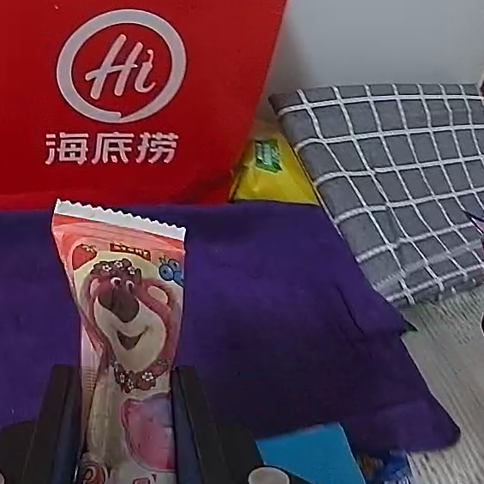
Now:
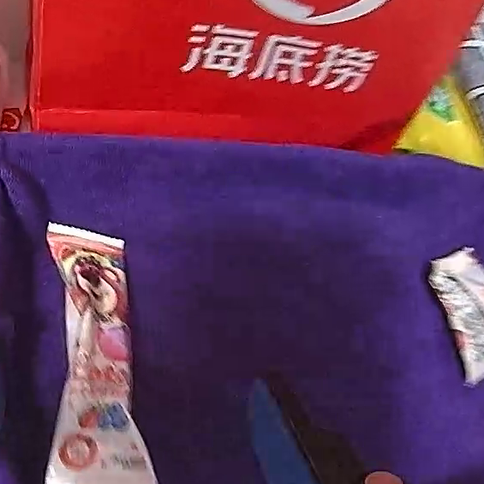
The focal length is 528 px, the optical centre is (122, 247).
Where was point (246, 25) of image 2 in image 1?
[80, 129]
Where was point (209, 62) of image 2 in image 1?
[62, 156]
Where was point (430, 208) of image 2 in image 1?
[260, 239]
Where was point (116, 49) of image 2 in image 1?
[1, 154]
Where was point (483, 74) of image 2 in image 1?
[308, 129]
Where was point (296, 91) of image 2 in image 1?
[128, 167]
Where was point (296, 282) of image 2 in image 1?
hidden
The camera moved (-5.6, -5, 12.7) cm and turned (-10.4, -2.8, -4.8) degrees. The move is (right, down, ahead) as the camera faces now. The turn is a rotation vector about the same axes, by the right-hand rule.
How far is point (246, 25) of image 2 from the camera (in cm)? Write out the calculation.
Match in image 1: (80, 129)
Lens distortion: too large to triangulate
Depth by eye ≈ 20.7 cm
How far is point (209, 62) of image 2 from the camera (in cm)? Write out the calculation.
Match in image 1: (62, 156)
Lens distortion: too large to triangulate
Depth by eye ≈ 22.4 cm
